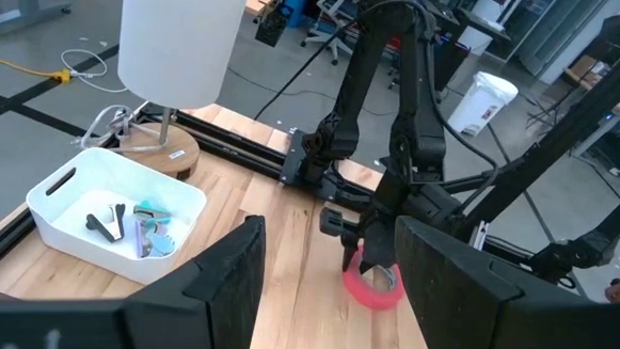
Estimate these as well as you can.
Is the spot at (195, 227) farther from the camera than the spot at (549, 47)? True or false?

False

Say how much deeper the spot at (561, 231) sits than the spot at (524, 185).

230.5 cm

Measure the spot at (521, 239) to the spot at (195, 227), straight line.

272.0 cm

